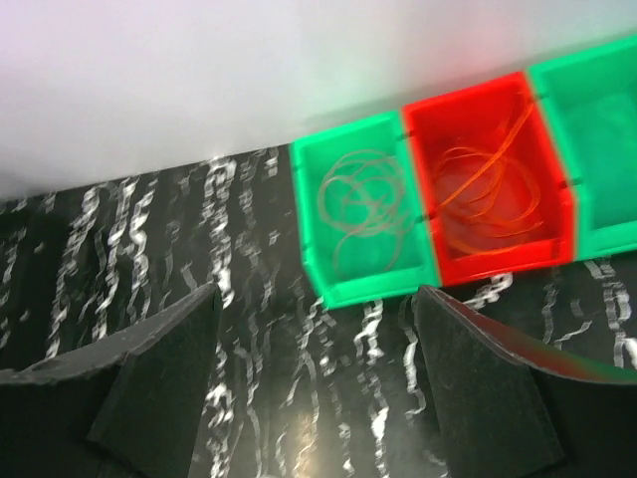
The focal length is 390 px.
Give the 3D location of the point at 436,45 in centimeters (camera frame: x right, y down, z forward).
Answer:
(10.7, -18.5, 36.2)

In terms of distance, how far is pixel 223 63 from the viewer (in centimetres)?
37.9

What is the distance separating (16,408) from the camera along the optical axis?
1.97 inches

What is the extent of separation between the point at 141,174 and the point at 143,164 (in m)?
0.03

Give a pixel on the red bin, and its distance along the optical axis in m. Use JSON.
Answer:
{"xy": [468, 264], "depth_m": 0.366}

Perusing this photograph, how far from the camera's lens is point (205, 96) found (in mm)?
425

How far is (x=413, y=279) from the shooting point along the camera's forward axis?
0.38m

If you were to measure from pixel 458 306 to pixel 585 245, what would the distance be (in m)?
0.29

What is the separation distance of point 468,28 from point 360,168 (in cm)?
18.0

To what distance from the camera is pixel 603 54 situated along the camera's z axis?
34.9 cm

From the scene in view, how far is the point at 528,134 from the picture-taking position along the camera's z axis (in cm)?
36.5

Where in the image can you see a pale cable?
(359, 204)

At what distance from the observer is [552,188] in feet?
1.11

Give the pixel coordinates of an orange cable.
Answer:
(492,194)

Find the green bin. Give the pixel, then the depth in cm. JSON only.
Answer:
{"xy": [373, 283], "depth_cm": 39.1}

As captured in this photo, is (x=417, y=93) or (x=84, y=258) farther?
(x=84, y=258)

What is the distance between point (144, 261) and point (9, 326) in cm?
18.3

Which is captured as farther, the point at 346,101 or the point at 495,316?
the point at 346,101

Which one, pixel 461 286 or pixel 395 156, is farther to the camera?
pixel 395 156

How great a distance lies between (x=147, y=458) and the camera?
8.7 cm

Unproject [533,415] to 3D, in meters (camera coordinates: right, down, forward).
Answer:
(0.037, 0.030, 0.068)
